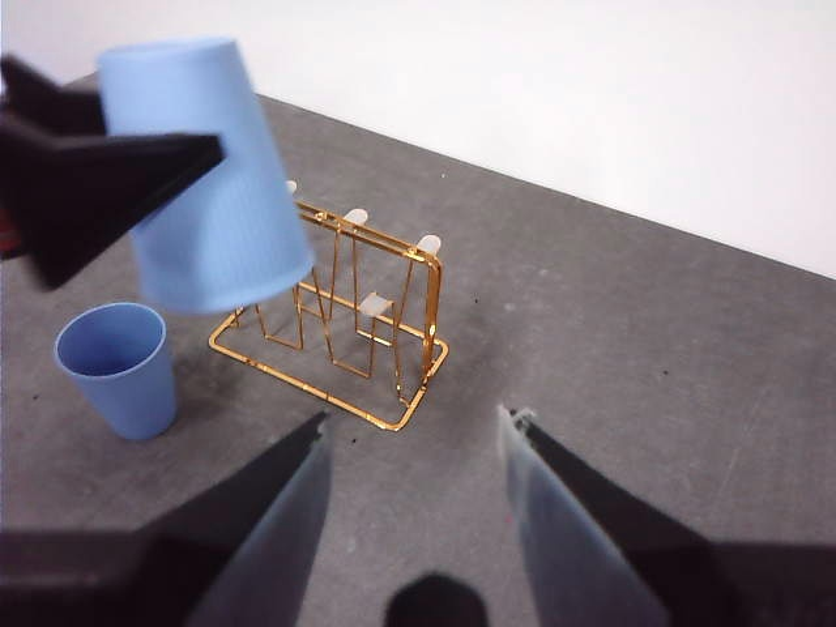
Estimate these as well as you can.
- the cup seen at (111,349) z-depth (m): 0.520
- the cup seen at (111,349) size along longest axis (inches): 4.6
